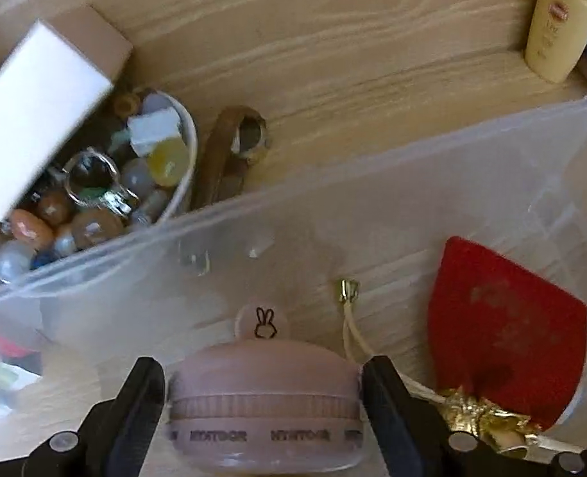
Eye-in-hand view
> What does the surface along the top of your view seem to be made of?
Light brown wood.
> At what distance from the camera does the point @ 562,18 appear?
I'd estimate 7.6 inches.
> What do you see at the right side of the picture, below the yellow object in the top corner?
It is a red pouch-like item with gold-coloured trim at its lower end.
> depth of the small white box @ 34,125
It's about 4.1 inches away.
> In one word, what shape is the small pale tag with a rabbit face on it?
Round
